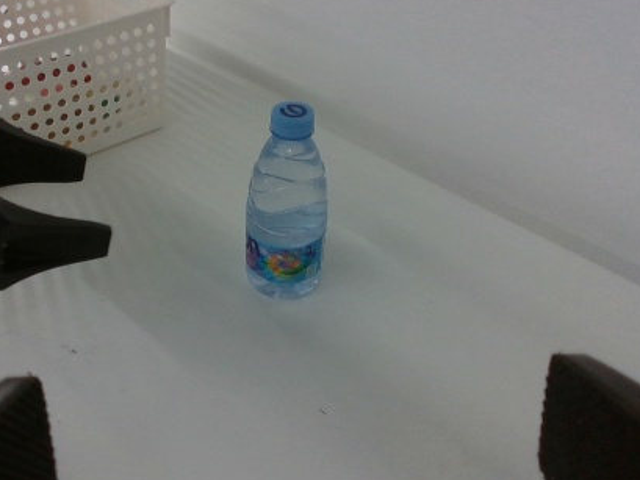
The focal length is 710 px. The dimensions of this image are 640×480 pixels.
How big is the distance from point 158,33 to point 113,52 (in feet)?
0.186

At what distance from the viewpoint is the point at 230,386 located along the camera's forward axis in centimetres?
49.7

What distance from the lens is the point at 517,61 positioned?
68.2 centimetres

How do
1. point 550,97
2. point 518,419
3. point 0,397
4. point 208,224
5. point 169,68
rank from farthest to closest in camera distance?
point 169,68
point 550,97
point 208,224
point 518,419
point 0,397

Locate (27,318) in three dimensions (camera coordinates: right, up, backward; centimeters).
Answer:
(-22.5, -6.0, -52.9)

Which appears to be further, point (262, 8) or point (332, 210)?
point (262, 8)

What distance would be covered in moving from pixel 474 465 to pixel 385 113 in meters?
0.442

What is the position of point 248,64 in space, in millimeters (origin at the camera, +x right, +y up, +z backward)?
(-94, 228, -921)

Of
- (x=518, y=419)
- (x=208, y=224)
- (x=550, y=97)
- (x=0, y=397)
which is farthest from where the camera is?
(x=550, y=97)

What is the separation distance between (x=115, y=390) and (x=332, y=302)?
7.31 inches

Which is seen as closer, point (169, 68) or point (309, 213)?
point (309, 213)

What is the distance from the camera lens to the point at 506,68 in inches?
27.23

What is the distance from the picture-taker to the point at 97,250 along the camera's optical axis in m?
0.417

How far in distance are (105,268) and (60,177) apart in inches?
4.63

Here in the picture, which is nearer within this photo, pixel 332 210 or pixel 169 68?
pixel 332 210

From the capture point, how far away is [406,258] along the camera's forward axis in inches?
24.70

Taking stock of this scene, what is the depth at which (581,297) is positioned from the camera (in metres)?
0.615

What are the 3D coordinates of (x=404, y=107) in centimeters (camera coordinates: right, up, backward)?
(9.2, 14.5, -78.6)

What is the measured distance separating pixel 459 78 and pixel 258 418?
0.418 meters

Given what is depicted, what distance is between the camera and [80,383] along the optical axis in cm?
48.6

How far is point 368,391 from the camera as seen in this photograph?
1.667ft

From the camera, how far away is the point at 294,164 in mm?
511

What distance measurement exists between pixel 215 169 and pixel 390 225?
184 mm
